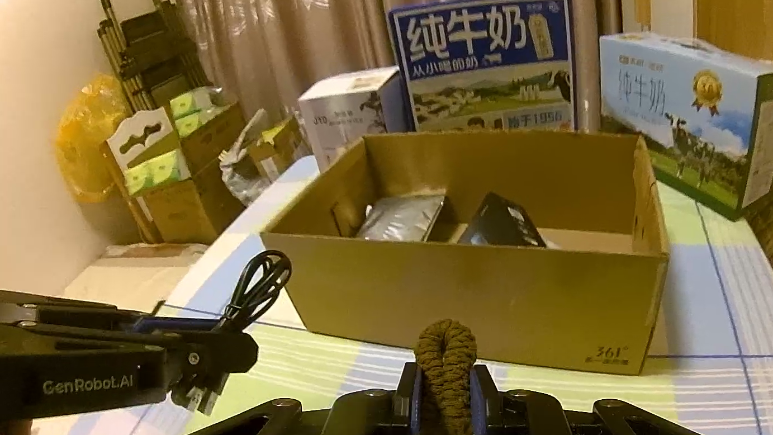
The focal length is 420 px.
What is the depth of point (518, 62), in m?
0.463
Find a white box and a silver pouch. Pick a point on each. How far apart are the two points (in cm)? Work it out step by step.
White box: at (348, 111), depth ≈ 52.2 cm
Silver pouch: at (398, 220), depth ≈ 47.2 cm
Difference across the image ≈ 17.5 cm
Depth difference = 52.2 - 47.2 = 5.0 cm
Distance = √(difference across the image² + depth difference²) = √(17.5² + 5.0²) = 18.2 cm
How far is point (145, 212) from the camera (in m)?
1.210
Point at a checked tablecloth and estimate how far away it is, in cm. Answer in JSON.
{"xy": [725, 335], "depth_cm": 33.1}
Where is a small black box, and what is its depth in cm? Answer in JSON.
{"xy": [502, 226], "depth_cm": 38.7}
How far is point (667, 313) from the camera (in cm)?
36.7
